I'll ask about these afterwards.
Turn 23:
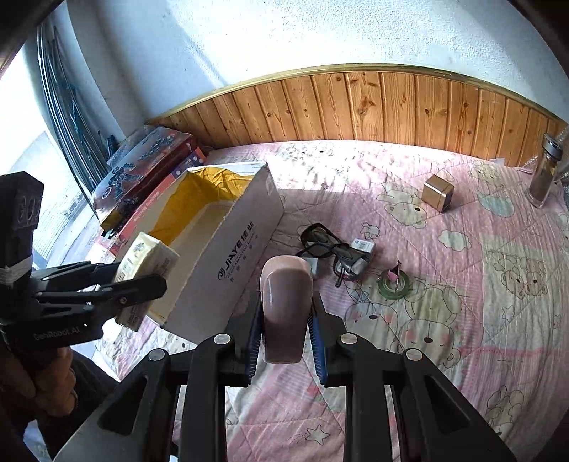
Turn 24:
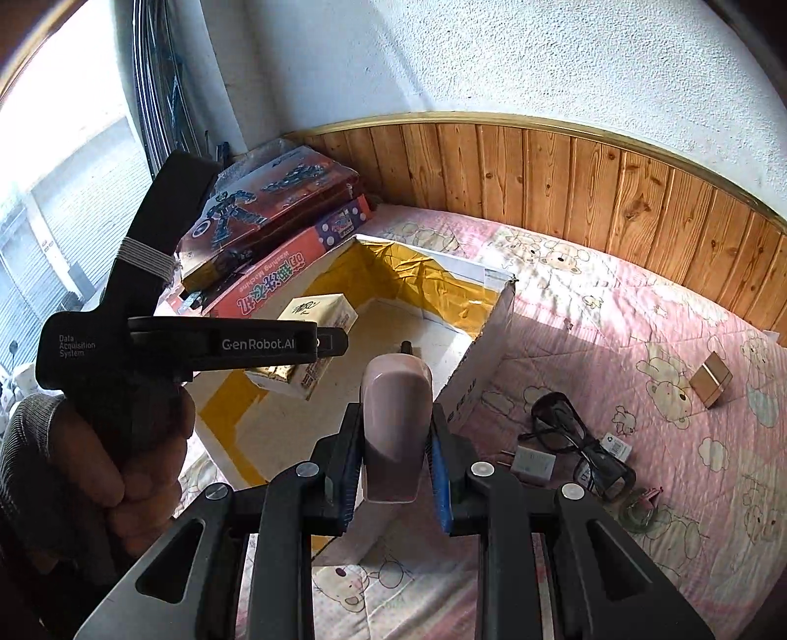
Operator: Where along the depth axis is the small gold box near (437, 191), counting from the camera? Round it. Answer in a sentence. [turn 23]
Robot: The depth is 32 centimetres.
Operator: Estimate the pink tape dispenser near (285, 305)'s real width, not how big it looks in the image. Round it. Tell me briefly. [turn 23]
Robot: 2 centimetres or so.
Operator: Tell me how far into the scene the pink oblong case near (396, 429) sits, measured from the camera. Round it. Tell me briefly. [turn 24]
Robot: Roughly 10 centimetres.
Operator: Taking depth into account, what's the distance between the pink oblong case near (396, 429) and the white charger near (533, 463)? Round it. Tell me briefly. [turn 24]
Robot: roughly 22 centimetres
